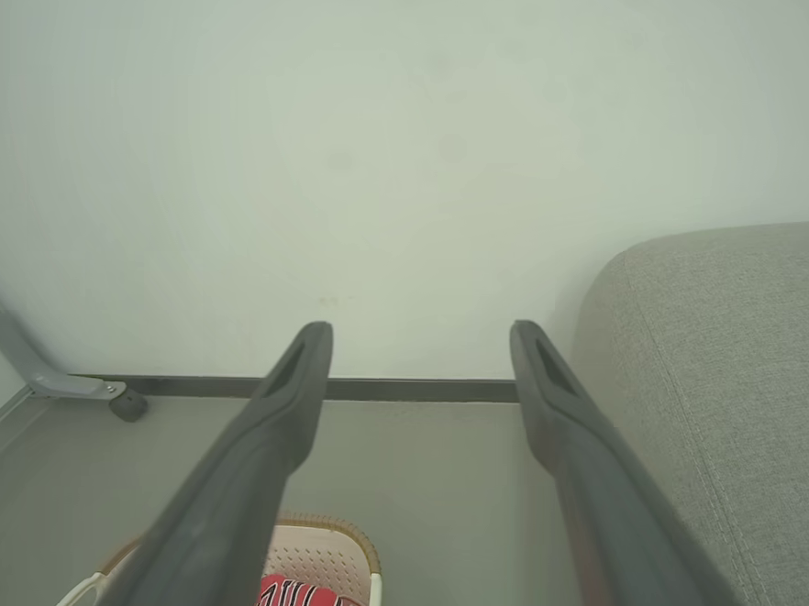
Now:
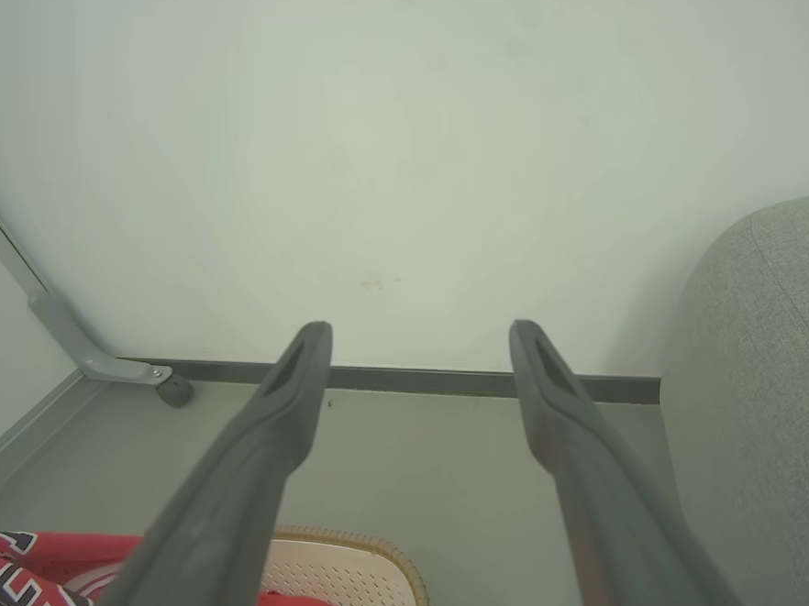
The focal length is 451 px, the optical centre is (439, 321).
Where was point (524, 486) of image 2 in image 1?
[461, 476]
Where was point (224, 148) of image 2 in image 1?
[189, 179]
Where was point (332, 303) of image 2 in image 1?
[287, 316]
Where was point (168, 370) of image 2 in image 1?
[122, 386]
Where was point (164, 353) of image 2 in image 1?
[116, 369]
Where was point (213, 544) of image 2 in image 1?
on the gripper
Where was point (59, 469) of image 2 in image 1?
[9, 485]
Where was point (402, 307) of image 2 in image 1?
[352, 322]
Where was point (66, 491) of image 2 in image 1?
[19, 506]
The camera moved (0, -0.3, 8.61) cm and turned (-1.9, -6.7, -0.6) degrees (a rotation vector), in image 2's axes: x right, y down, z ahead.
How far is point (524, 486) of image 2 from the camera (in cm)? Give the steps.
Match in image 1: (461, 476)
Lens distortion: small
Without the rotation = (461, 476) rotated by (1.9, 6.7, 0.6) degrees = (512, 462)
Shift in y = 462 - 486 = -24 px
Pixels from centre = 462 - 321 = 141 px
Depth = (focal length * move down - pixels from centre * move ahead) / shift = (451 * (-0.3) - 141 * 8.61) / (-24) = (-135.3 - 1214.01) / (-24) = -1349.31 / (-24) = 56.2 cm
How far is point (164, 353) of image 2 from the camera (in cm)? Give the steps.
Match in image 1: (116, 369)
Lens distortion: small
Without the rotation = (116, 369) rotated by (1.9, 6.7, 0.6) degrees = (190, 348)
Shift in x = 190 - 164 = 26 px
Pixels from centre = 190 - 439 = -249 px
Depth = (focal length * move right - pixels from centre * move ahead) / shift = (451 * 0 - (-249) * 8.61) / 26 = (0 - (-2143.89)) / 26 = 2143.89 / 26 = 82.5 cm
